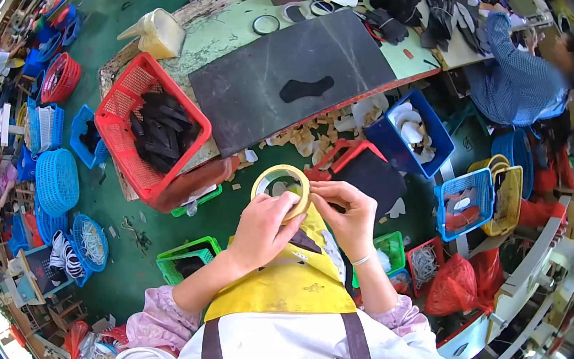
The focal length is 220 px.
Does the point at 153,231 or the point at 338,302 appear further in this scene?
the point at 153,231

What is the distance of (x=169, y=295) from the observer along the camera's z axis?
0.273m

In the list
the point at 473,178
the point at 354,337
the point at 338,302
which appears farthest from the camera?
the point at 473,178

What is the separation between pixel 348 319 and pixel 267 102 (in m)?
0.553

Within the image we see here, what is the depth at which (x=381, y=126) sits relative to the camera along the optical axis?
1056 millimetres

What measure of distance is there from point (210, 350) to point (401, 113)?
1.171m

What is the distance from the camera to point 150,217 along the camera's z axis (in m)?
1.415

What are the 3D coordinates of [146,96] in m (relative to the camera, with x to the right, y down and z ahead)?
(-0.486, -0.284, 0.604)

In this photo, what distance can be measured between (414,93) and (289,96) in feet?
2.547

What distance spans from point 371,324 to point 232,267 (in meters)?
0.198

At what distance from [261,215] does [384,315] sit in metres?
0.283

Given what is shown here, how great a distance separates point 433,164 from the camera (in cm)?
96.4

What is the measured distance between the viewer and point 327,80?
584 millimetres

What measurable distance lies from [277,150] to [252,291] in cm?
115.6

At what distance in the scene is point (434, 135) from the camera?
980 millimetres

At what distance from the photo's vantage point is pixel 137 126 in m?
0.601

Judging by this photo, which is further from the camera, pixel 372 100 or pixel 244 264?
pixel 372 100

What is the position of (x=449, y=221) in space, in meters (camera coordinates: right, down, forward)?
(1.022, 0.269, 1.078)

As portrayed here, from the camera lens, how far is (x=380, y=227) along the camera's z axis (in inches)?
56.03

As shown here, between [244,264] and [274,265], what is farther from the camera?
[274,265]

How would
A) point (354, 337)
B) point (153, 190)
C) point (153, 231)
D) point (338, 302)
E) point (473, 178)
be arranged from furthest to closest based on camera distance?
1. point (153, 231)
2. point (473, 178)
3. point (153, 190)
4. point (338, 302)
5. point (354, 337)

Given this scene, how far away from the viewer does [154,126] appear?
0.564m

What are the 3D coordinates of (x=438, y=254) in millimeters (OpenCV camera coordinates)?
(1147, 572, 1288)
